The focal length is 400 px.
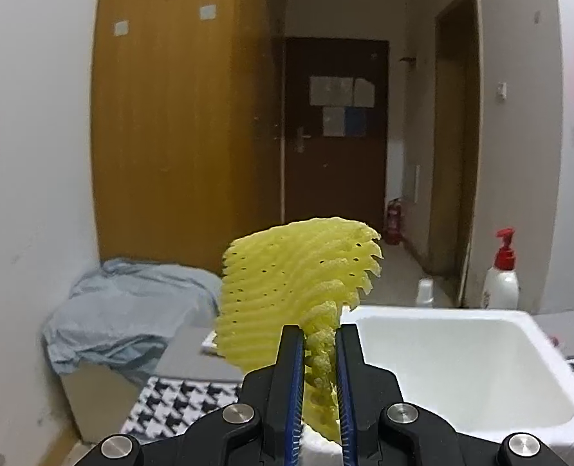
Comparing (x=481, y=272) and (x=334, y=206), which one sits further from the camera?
(x=334, y=206)

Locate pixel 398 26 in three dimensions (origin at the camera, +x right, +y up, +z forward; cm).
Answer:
(109.4, 210.7, 352.5)

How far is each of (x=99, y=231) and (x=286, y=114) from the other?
2689 millimetres

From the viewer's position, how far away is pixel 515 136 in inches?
63.13

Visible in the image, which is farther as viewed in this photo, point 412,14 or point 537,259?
point 412,14

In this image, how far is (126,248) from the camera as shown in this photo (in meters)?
1.546

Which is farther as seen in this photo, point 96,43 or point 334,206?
point 334,206

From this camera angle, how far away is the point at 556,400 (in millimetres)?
191

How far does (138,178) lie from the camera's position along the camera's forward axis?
1471 millimetres

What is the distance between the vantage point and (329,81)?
146.76 inches

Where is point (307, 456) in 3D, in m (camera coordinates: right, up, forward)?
(0.008, -0.110, 0.172)

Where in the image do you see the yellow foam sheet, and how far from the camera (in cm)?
[296,282], 11.6 cm

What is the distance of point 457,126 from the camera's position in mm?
2632

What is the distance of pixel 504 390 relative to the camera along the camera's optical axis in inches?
10.83

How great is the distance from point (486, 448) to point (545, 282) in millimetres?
1654

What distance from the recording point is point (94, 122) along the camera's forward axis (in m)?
1.423

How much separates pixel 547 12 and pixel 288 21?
9.542 ft

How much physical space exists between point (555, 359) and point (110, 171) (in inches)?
61.97
